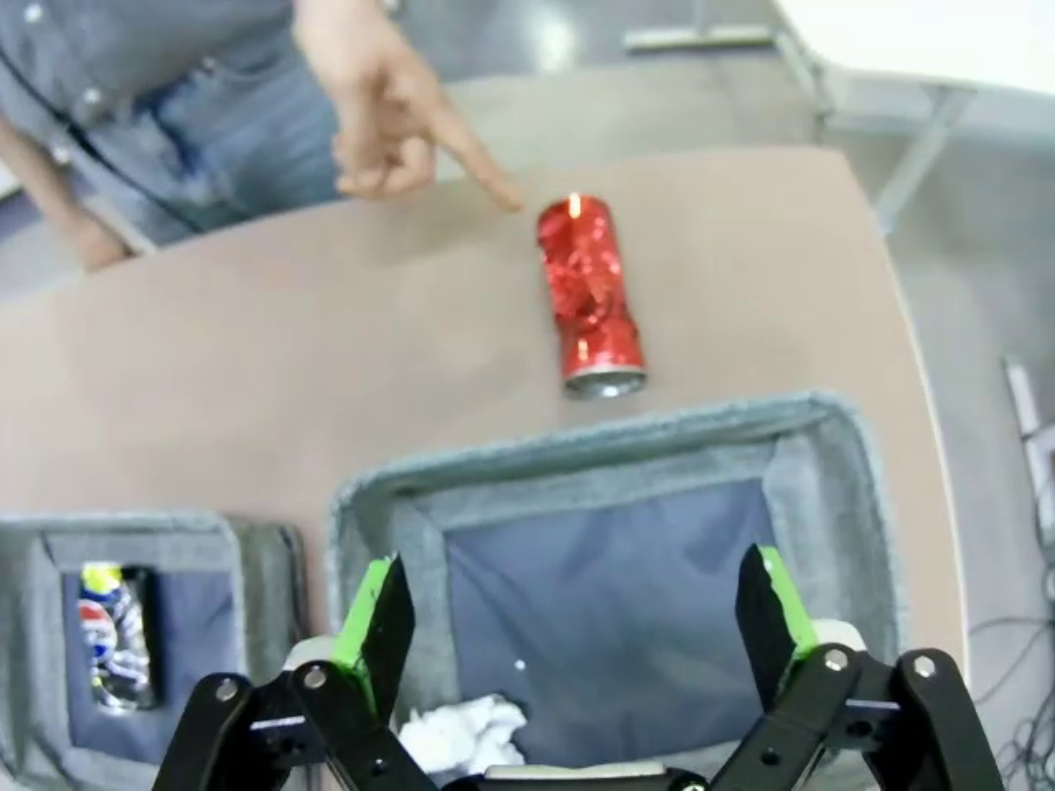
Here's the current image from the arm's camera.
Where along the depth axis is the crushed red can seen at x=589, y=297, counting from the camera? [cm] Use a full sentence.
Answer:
Measured from the camera, the crushed red can seen at x=589, y=297 is 36 centimeters away.
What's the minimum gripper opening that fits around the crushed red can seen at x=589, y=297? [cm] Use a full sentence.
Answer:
The real width of the crushed red can seen at x=589, y=297 is roughly 5 centimeters.
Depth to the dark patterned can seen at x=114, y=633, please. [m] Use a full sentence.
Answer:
In camera coordinates, the dark patterned can seen at x=114, y=633 has a depth of 0.33 meters.
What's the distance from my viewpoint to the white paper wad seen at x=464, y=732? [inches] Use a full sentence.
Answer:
The depth of the white paper wad seen at x=464, y=732 is 12 inches.
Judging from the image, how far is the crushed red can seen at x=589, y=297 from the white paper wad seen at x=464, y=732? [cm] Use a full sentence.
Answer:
The 3D distance between the crushed red can seen at x=589, y=297 and the white paper wad seen at x=464, y=732 comes to 26 centimeters.
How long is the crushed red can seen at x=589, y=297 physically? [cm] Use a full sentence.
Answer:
A ruler laid along the crushed red can seen at x=589, y=297 would read about 13 centimeters.
